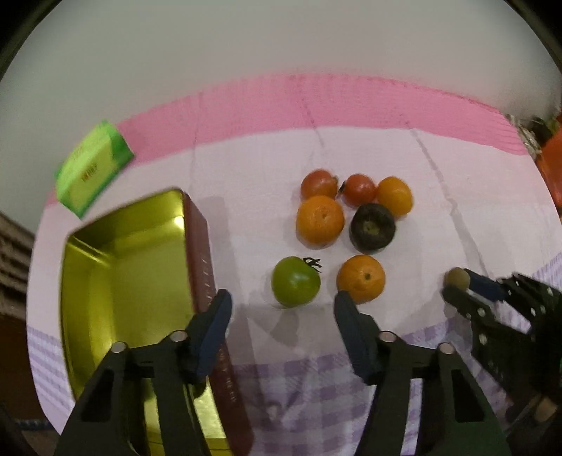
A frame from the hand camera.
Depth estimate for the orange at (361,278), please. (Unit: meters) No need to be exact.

Depth: 0.16 m.

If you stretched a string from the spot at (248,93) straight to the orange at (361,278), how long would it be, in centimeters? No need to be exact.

That's roughly 31 cm.

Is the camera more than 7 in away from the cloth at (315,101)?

yes

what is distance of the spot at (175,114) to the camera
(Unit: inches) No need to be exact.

Estimated at 11 in.

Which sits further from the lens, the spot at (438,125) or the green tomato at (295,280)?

It would be the spot at (438,125).

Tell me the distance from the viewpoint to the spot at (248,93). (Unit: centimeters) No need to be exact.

Somewhere near 28 cm.

